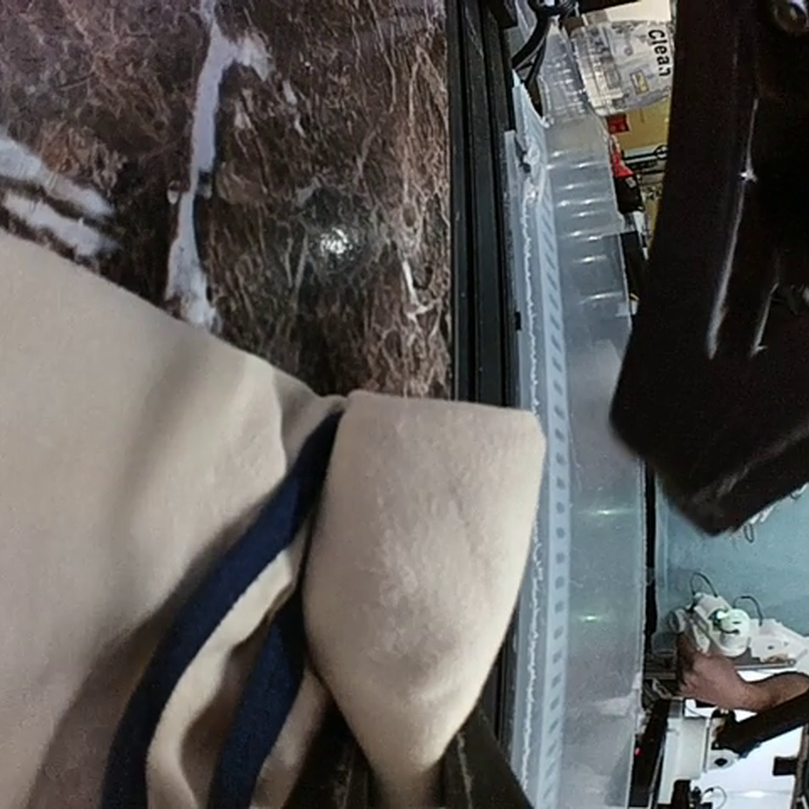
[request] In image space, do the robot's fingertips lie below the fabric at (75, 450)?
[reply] Yes.
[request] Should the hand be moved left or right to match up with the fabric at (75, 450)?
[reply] Confirmed: left.
